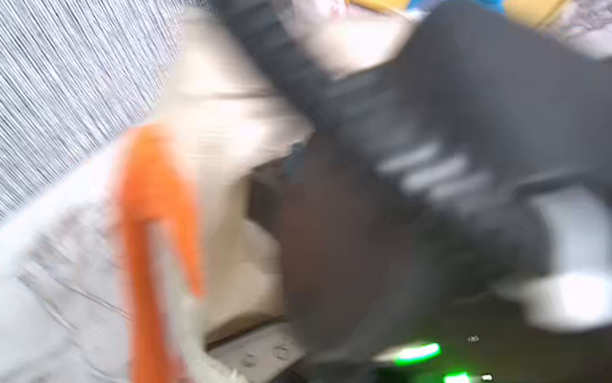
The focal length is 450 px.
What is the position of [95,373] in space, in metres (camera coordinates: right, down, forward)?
(-0.190, 0.154, 0.380)

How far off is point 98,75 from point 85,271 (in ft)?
0.790

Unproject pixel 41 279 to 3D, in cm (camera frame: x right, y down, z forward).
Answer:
(-27.7, 8.7, 44.5)

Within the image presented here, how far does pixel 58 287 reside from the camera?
1.434 feet

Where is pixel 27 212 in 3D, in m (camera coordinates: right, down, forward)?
(-0.326, 0.024, 0.502)

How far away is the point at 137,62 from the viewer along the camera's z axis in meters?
0.584

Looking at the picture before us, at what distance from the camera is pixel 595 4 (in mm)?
579

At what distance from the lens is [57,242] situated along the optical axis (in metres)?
0.470

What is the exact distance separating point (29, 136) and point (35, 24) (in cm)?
12.1

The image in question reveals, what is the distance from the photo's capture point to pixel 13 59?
0.481m

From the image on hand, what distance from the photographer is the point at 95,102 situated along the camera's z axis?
1.854ft

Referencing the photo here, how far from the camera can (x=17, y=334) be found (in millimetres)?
411

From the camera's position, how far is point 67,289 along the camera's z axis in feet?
1.424

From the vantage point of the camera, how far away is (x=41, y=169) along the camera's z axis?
54.7 cm
